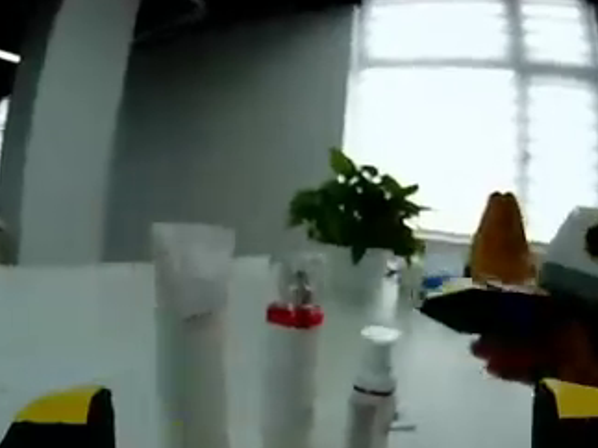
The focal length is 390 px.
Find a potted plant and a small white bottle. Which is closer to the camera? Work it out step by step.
Potted plant: pixel (358, 211), depth ≈ 99.5 cm
Small white bottle: pixel (374, 391), depth ≈ 25.2 cm
Comparison: 25.2 < 99.5
Answer: small white bottle
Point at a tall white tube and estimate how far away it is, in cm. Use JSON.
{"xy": [193, 254], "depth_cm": 18.2}
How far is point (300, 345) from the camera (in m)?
0.272
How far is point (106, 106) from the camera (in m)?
2.505
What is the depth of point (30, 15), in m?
2.203
